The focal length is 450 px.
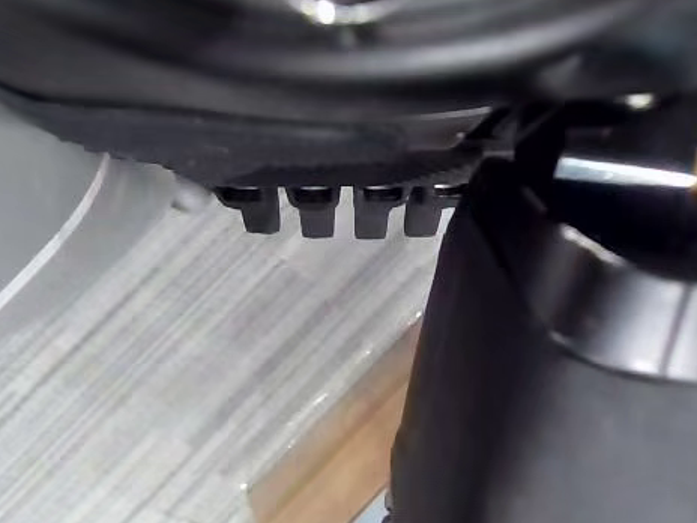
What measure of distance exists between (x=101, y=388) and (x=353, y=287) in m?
0.46

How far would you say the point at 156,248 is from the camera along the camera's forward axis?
2.214 ft

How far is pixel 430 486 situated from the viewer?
0.199 feet

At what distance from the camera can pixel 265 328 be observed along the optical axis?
2.672 ft

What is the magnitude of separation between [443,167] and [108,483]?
37.52 inches

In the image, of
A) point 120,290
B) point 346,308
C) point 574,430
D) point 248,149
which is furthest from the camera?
point 346,308

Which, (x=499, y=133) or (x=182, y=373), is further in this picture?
(x=182, y=373)

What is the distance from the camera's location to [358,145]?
6.2 cm

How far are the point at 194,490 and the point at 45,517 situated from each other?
0.836 ft

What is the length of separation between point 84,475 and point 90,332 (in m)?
0.29

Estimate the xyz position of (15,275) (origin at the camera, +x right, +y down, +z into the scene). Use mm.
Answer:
(-91, 4, 122)

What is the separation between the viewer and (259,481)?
38.03 inches

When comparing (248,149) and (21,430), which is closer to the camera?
(248,149)

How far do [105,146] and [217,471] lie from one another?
3.220 ft

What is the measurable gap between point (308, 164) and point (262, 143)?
0.049 feet

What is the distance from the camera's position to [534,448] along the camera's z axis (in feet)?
0.15

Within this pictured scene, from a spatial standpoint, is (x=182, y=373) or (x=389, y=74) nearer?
(x=389, y=74)

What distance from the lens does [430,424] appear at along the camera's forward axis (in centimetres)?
6.1

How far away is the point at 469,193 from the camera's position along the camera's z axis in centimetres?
5.9

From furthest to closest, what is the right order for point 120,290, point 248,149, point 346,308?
point 346,308, point 120,290, point 248,149

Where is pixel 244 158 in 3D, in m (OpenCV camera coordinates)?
(-0.017, -0.017, 0.074)

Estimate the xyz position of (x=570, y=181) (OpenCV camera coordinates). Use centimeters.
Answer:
(2.3, -0.8, 4.6)

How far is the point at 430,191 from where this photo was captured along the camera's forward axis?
0.12 meters
